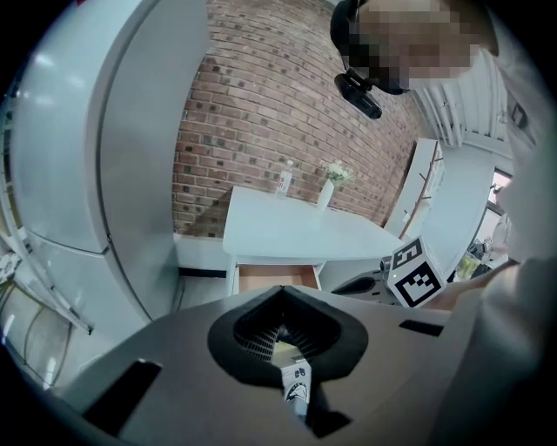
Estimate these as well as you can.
**Question:** What's the range from the camera to point (356, 192), in centimetres? Return JSON.
**Answer:** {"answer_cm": 107.0}

**Question:** What's the range from the camera to the drawer seen at (271, 277), in centimetres? Return JSON.
**Answer:** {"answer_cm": 48.6}

**Question:** What's the range from the camera to point (392, 201), in centimetres? Return JSON.
**Answer:** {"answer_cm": 133.4}

**Question:** What's the range from the camera to point (287, 134), in centimetres? Return JSON.
**Answer:** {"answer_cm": 69.2}

**Question:** What's the range from the camera to point (204, 280), in centimetres? Return JSON.
**Answer:** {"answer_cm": 88.2}

